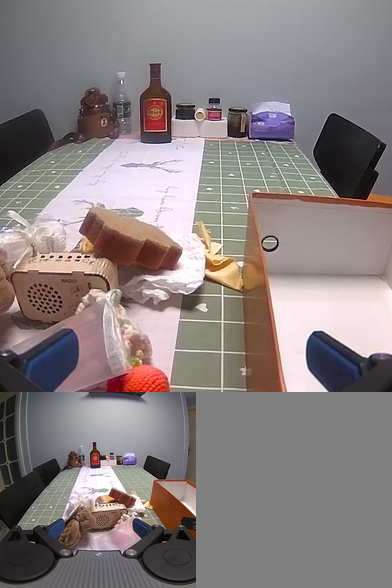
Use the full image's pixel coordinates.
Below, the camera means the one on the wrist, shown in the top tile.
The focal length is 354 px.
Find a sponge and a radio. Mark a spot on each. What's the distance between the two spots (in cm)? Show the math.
Sponge: at (128, 240), depth ≈ 37.0 cm
Radio: at (62, 286), depth ≈ 35.3 cm
Offset across the image ≈ 8.4 cm
Depth offset = 37.0 − 35.3 = 1.7 cm
Distance = √(offset across the image² + depth offset²) = √(8.4² + 1.7²) = 8.6 cm
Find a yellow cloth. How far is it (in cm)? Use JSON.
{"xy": [222, 264], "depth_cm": 47.0}
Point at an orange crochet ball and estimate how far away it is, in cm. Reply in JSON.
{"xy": [144, 387], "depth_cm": 27.0}
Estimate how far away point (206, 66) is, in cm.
109.3
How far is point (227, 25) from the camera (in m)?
1.016
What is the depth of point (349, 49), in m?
1.019
